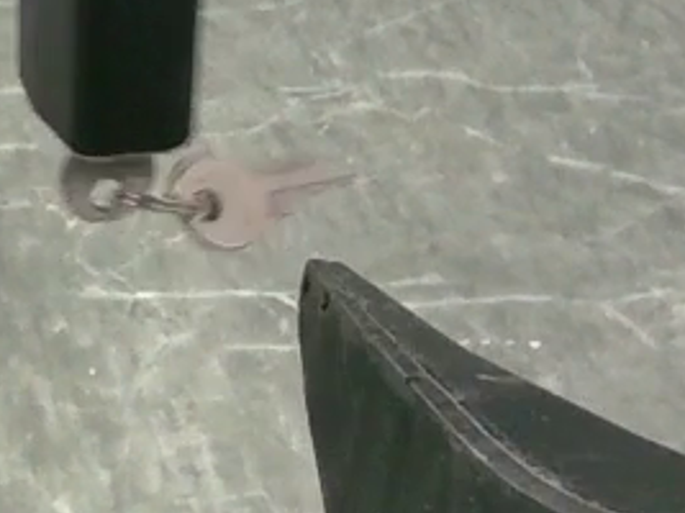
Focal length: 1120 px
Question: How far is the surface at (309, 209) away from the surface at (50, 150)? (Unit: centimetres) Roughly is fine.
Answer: 17

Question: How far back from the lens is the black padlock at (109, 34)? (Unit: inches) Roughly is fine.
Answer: 5

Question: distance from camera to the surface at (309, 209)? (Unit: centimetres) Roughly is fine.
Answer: 59

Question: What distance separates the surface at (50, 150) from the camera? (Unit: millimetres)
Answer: 641

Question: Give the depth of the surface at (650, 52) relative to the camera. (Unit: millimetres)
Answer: 612

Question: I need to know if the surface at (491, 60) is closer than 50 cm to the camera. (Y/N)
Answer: N

